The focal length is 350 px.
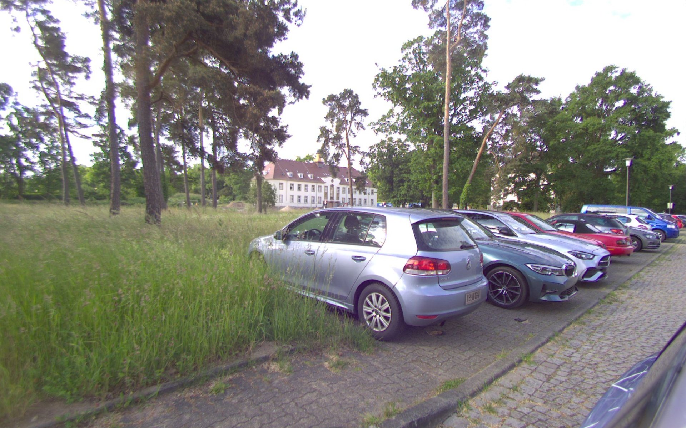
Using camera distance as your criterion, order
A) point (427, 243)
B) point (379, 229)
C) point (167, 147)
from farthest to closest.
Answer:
point (167, 147)
point (379, 229)
point (427, 243)

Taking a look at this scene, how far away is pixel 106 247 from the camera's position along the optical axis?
12.1 ft

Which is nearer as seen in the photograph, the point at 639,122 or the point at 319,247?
the point at 319,247

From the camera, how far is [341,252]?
4.49 metres

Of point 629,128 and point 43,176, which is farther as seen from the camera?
point 43,176

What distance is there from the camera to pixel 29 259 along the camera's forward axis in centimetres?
300

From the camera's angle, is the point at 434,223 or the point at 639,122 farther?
the point at 639,122

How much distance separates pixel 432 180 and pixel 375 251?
51879 mm

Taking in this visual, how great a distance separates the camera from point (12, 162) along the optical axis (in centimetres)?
7287

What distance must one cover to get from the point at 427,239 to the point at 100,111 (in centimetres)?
653

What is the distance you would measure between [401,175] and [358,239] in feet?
248

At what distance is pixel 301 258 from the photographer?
4.95 m

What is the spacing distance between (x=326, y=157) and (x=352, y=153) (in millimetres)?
5883

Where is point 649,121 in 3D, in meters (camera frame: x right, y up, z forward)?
(55.09, 15.18, 62.93)

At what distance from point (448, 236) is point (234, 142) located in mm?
9718

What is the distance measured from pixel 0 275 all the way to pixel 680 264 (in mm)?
14804

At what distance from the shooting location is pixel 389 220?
164 inches

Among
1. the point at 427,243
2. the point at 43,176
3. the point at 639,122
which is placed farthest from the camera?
the point at 43,176

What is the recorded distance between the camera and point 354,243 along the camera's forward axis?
4.38m

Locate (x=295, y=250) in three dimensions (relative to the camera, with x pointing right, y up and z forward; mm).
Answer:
(-504, -459, 4199)

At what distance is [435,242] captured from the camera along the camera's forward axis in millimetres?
4167

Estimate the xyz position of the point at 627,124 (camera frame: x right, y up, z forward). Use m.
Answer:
(46.89, 13.33, 57.61)

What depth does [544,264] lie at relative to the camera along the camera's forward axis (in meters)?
5.33
